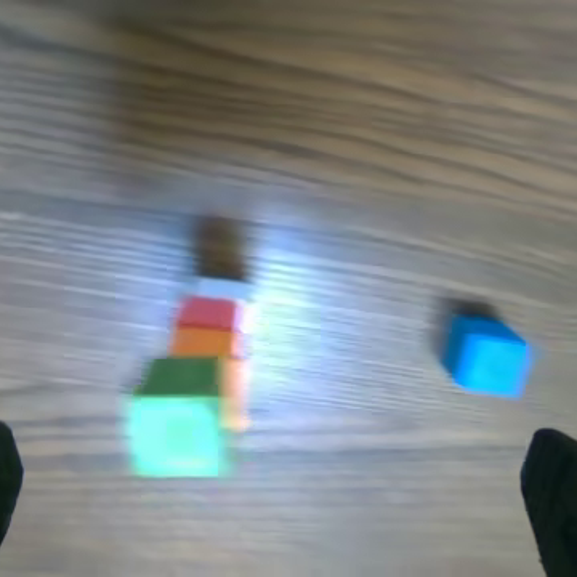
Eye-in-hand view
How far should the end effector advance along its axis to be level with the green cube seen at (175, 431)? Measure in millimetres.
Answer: 37 mm.
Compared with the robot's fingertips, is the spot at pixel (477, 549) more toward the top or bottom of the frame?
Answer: Bottom.
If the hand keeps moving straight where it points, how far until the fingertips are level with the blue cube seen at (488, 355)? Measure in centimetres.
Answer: 11.3 cm.
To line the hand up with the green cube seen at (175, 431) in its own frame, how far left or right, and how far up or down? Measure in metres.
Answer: 0.027 m to the left and 0.030 m down.
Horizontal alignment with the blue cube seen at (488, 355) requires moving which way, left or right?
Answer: Right.
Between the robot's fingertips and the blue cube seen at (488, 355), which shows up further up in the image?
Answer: The blue cube seen at (488, 355).
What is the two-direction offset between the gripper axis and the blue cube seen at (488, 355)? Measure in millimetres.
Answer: 92 mm to the right and 55 mm down.
